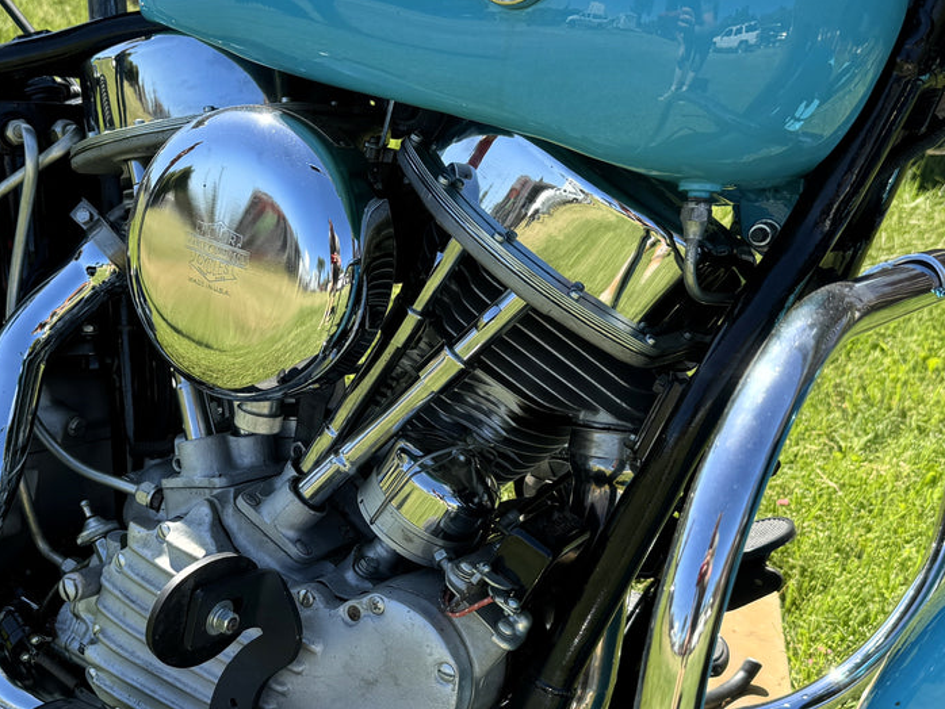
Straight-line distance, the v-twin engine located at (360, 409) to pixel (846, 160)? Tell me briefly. Around 0.37 meters.
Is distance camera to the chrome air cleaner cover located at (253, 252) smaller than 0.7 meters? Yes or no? no
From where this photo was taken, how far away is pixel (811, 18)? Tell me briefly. Estimated at 1.26 meters.
